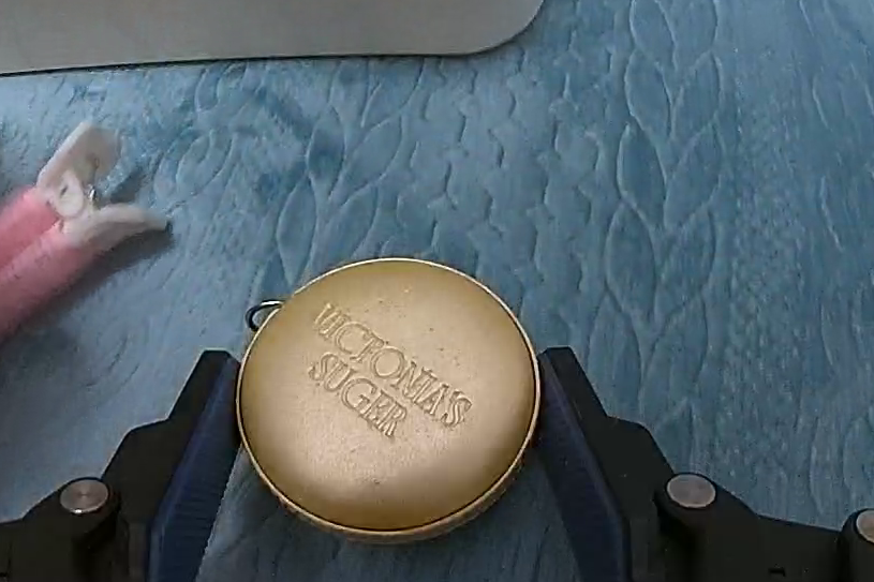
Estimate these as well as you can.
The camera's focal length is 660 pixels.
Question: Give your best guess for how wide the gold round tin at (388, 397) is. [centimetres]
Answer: I'd say 4.7 centimetres.

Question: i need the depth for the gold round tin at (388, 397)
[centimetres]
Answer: It's roughly 9.6 centimetres from the lens.

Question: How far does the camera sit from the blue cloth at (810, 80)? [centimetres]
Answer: It's 13.9 centimetres away.

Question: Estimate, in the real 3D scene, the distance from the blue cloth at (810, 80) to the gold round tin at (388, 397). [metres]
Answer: Roughly 0.127 metres in a straight line.

